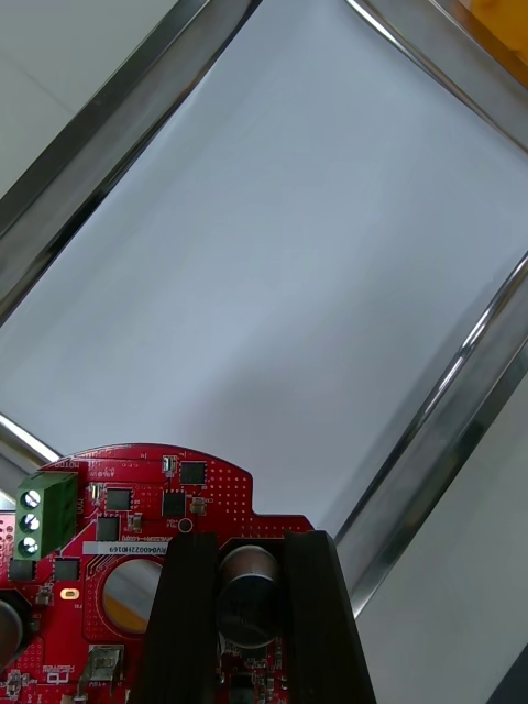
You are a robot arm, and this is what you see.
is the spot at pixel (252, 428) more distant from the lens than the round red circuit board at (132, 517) yes
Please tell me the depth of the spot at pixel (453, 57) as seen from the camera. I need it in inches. about 9.5 inches
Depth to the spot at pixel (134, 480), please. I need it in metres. about 0.111 metres
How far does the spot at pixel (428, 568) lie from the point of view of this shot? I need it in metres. about 0.250 metres
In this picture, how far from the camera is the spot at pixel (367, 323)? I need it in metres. about 0.247 metres
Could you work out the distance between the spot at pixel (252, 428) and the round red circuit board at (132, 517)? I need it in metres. about 0.131 metres
